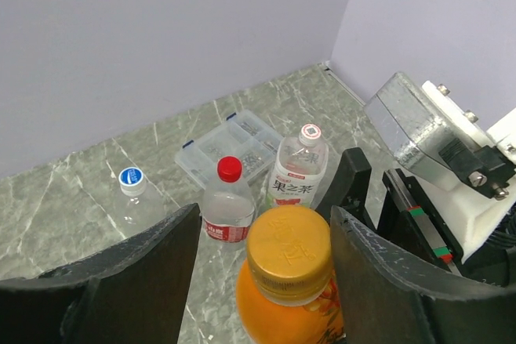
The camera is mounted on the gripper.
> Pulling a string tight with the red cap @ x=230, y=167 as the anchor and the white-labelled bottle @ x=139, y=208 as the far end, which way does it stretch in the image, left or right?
left
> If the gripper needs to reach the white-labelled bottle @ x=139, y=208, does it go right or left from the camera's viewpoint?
left
